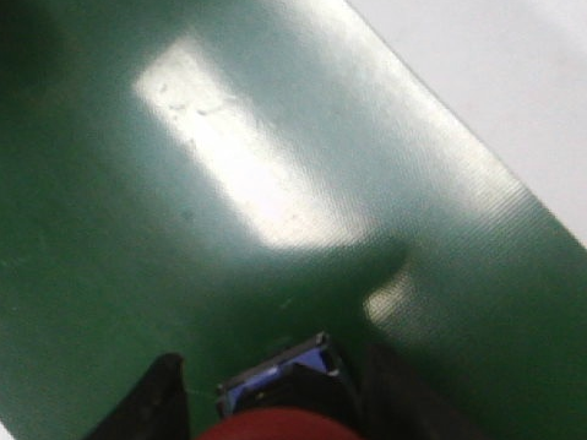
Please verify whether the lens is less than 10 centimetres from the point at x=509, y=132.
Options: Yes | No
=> No
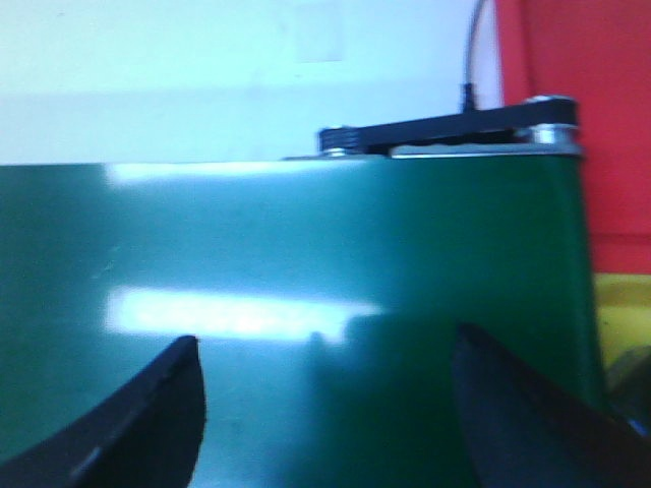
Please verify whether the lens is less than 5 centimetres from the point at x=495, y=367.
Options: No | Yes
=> No
